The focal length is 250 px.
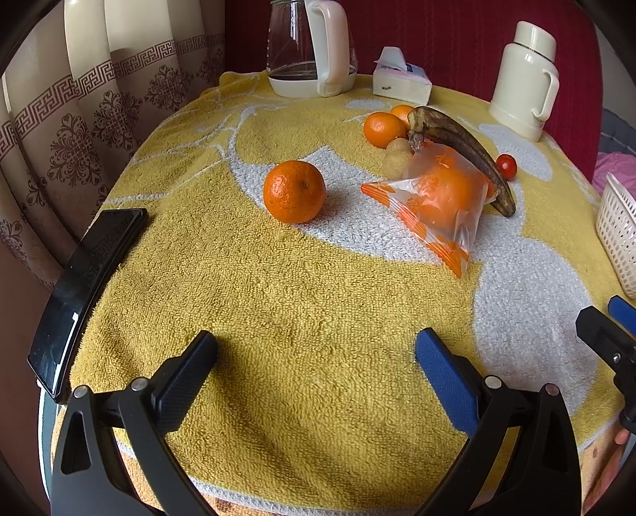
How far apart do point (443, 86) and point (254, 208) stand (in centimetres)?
90.5

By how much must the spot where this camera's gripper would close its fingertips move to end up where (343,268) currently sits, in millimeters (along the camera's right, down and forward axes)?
(16, -31, 7)

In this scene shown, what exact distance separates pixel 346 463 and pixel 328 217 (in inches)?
5.62

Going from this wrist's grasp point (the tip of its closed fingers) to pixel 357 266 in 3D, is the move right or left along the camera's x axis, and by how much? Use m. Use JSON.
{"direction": "right", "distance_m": 0.024}

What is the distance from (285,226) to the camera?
15.8 centimetres

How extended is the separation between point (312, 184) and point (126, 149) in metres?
0.508

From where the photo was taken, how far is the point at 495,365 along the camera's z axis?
0.316ft

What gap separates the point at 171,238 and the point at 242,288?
0.073 metres

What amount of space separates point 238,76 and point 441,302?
471mm

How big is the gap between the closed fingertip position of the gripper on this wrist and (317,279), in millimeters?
26

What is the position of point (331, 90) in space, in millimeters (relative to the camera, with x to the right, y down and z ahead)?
(24, -261, 304)

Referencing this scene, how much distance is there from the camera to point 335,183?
18.3cm

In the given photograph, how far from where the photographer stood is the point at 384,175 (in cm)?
18.7

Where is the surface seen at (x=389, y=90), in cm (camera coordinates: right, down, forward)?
(11.8, -27.4, 30.6)

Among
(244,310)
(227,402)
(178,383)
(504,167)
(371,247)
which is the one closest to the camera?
(178,383)

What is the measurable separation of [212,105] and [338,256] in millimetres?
344

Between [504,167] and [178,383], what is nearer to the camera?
[178,383]

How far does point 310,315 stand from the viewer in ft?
0.397

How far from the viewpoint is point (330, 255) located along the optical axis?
5.64 inches

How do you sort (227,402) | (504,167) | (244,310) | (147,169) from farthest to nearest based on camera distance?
(147,169) > (504,167) > (244,310) > (227,402)

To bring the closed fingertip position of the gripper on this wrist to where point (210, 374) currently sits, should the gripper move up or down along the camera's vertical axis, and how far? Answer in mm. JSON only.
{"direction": "down", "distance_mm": 19}

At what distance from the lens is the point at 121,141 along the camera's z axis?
0.349 metres

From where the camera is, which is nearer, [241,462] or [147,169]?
[241,462]

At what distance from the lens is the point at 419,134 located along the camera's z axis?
0.130m

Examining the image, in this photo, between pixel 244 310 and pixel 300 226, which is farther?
pixel 300 226

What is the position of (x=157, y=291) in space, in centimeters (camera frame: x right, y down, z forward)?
(-9.7, 1.8, 12.6)

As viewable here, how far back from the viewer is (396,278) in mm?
132
